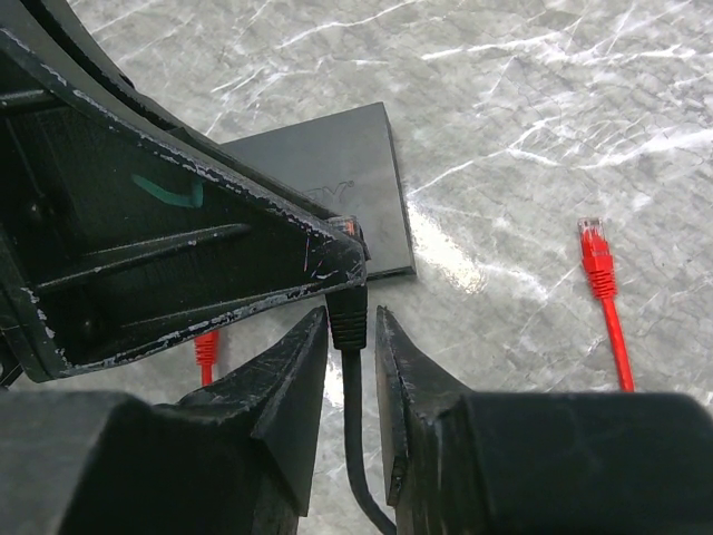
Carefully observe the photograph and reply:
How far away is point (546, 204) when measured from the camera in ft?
0.819

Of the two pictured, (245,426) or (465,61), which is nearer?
(245,426)

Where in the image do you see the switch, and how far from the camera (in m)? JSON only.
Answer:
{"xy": [341, 183], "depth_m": 0.251}

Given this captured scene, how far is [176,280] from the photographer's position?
116mm

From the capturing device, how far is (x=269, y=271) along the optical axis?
0.121 metres

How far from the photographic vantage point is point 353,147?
25.3 centimetres

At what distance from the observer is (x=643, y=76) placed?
0.250m

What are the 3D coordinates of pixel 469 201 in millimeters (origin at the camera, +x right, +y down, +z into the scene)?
(62, -38, 259)

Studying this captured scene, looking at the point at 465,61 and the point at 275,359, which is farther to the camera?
the point at 465,61

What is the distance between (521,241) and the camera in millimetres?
249

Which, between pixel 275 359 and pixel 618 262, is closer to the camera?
pixel 275 359

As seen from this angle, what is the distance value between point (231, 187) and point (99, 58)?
53 mm

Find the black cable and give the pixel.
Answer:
(359, 457)

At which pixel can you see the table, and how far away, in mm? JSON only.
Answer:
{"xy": [558, 100], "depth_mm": 258}

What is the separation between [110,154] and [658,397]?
0.367ft

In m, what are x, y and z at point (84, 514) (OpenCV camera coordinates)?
(-0.021, 0.019, 0.032)

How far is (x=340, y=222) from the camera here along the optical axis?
0.431ft

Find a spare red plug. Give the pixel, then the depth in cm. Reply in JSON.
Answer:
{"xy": [594, 245], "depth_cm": 23.1}

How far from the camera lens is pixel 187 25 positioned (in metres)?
0.327

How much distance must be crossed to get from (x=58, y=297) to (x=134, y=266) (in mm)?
17

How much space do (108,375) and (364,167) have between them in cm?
21.9
